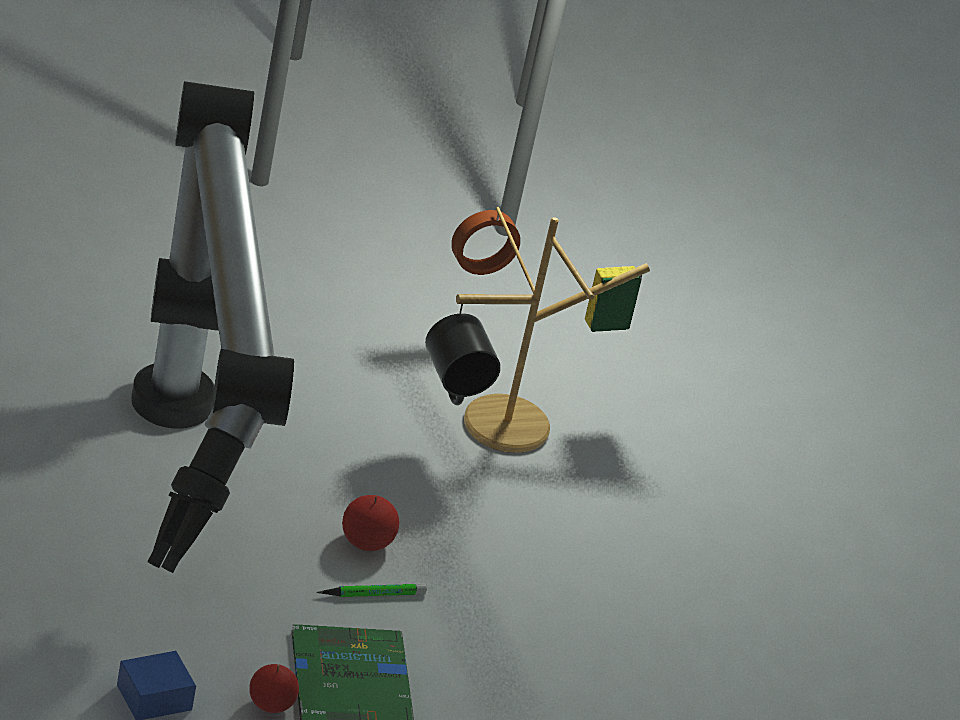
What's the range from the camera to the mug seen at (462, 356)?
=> 15 feet
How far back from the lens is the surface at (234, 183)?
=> 14 feet
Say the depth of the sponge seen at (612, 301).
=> 15 feet
